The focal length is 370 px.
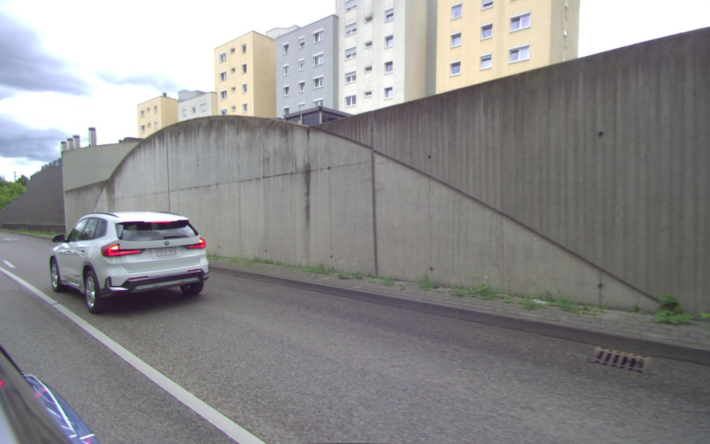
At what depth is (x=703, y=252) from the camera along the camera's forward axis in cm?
426

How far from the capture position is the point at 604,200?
4.84 metres

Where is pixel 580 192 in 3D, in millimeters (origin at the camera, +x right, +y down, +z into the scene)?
(3130, -371, 5009)

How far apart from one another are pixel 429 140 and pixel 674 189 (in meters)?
3.41

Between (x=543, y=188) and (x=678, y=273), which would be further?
(x=543, y=188)

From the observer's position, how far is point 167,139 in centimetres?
1411

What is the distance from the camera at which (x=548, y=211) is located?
5305 mm

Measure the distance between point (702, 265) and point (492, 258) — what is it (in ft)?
7.88

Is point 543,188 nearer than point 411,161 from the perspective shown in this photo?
Yes

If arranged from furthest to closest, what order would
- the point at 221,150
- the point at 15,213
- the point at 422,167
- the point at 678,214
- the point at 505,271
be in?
the point at 15,213 → the point at 221,150 → the point at 422,167 → the point at 505,271 → the point at 678,214

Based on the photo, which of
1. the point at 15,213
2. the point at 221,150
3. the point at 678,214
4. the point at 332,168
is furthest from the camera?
the point at 15,213

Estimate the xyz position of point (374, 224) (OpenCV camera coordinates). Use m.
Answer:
(0.51, 0.06, 7.44)

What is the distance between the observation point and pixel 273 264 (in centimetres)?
850

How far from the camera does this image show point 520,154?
551 centimetres

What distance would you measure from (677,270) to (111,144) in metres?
33.8

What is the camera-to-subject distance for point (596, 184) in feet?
16.0

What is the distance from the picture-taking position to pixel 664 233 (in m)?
4.45

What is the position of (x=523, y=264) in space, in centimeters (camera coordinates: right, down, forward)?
(262, 64, 555)

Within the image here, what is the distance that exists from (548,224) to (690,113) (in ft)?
6.39

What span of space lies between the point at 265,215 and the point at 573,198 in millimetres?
7270

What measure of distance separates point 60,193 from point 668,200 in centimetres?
3739

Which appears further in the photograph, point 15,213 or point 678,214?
point 15,213

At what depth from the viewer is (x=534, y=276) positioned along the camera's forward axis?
213 inches
